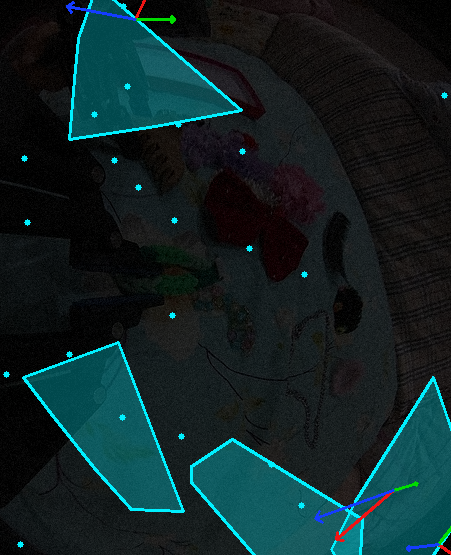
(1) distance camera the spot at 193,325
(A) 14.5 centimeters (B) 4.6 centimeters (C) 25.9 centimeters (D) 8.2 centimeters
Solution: (A)
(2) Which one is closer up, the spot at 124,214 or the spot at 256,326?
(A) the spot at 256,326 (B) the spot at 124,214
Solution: (B)
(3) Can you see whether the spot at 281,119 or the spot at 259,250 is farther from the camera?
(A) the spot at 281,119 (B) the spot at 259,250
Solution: (A)
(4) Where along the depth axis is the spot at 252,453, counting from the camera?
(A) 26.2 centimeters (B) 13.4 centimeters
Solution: (B)
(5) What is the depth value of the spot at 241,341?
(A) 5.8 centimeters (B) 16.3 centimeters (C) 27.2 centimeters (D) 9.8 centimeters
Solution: (B)
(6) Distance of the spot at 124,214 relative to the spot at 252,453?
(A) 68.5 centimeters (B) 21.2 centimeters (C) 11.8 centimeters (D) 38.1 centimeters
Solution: (B)
